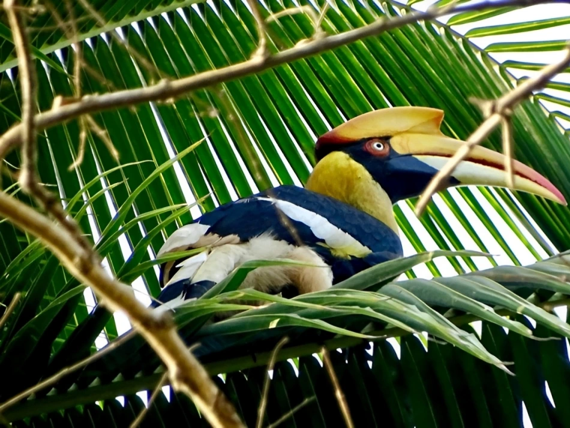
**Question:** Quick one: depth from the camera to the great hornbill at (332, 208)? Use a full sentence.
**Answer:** Relative to the camera, the great hornbill at (332, 208) sits at a depth of 200.4 cm.

